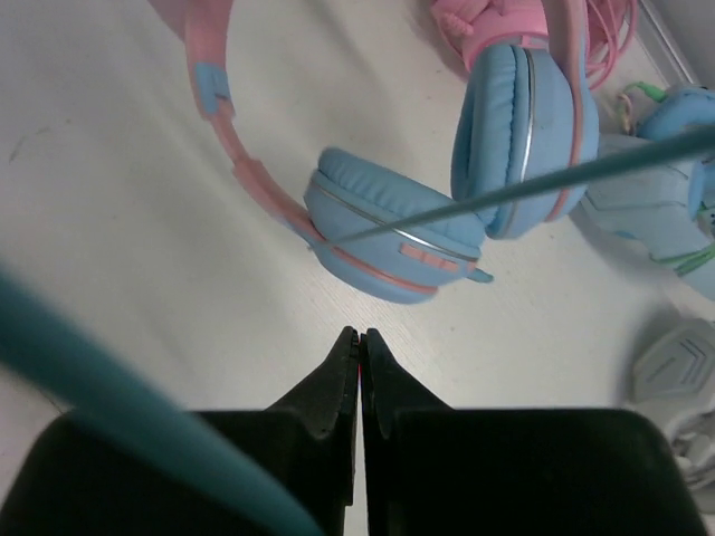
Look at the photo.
Prompt: For this image, determine the depth of the spot at pixel [217, 144]. (in cm)
Response: 40.7

Prompt: Distance from the spot at pixel [341, 353] to the spot at pixel [646, 392], in cm?
Response: 46.4

Prompt: How far does the camera sit from the spot at pixel [202, 296], in cm?
Response: 40.9

Prompt: The spot at pixel [482, 114] is how far from the camera, in cm?
Response: 19.9

Prompt: How far away does the spot at pixel [646, 392] sit from the point where this was shot, in cm?
Response: 45.6

